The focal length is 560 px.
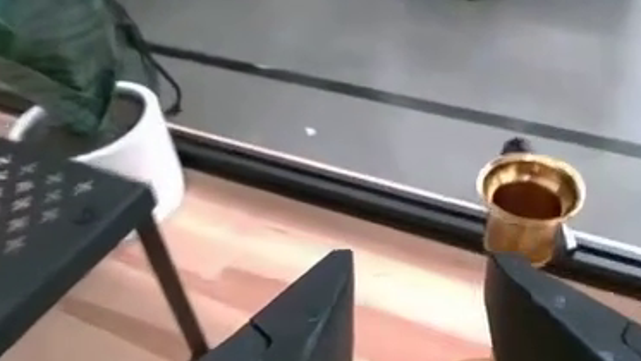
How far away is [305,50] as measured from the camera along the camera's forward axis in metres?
2.35

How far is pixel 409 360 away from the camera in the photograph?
0.991 feet

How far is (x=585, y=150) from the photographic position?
167.3cm

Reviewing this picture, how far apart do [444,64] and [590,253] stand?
1.92m

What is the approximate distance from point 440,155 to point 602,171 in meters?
0.49

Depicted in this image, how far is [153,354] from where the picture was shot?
1.074ft

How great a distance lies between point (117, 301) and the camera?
0.36m

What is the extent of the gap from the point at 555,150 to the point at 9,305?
1.73 meters

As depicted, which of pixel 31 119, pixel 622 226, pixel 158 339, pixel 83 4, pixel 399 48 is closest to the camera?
pixel 83 4

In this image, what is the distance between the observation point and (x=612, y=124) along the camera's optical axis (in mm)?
1749

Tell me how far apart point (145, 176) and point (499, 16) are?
7.662 ft

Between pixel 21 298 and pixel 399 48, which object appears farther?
pixel 399 48

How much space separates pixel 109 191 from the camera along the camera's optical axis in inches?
8.81

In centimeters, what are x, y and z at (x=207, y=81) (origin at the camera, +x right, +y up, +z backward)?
(-44.0, 39.2, -225.6)

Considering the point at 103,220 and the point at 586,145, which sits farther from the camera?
the point at 586,145

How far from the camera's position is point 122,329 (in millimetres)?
344

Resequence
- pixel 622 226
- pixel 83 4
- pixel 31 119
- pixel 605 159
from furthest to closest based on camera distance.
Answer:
pixel 605 159 > pixel 622 226 > pixel 31 119 > pixel 83 4

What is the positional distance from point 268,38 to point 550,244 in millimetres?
2419

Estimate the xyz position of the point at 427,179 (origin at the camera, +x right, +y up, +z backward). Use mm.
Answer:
(325, 3, -1658)

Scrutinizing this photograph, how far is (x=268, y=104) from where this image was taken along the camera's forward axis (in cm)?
208.4

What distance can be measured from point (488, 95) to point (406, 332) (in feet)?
5.85

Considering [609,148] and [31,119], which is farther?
[609,148]

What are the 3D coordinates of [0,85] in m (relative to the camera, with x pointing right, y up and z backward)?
(-0.177, 0.053, -0.327)
